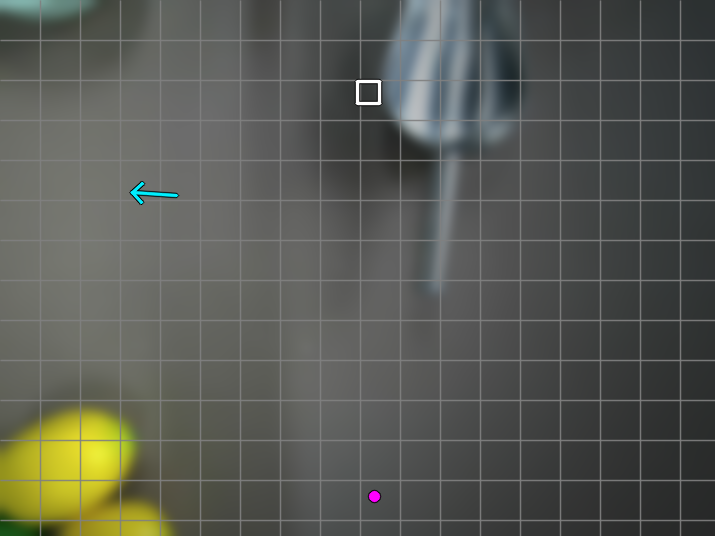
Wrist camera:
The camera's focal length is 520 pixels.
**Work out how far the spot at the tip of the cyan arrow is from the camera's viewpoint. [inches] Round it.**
15

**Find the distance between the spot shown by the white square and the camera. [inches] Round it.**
15

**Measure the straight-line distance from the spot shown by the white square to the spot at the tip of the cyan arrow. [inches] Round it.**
8

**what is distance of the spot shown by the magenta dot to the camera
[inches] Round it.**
15

